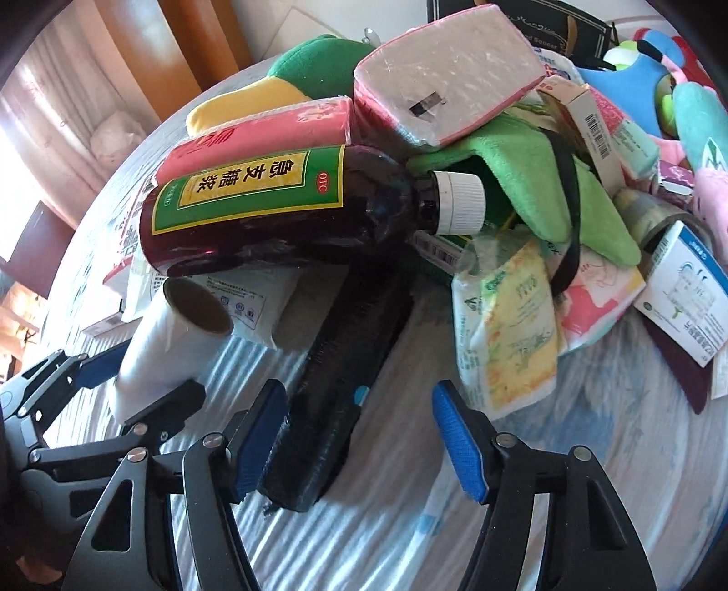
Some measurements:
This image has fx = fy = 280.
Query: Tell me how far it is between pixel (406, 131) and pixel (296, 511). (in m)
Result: about 0.162 meters
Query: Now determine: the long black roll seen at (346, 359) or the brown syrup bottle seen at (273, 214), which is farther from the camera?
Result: the long black roll
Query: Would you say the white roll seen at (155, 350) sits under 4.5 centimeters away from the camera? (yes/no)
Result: no
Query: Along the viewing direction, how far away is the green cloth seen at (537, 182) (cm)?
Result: about 8.1 centimeters
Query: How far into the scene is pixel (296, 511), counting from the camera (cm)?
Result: about 10.0 centimeters
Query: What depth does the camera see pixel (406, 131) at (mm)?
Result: about 86 millimeters
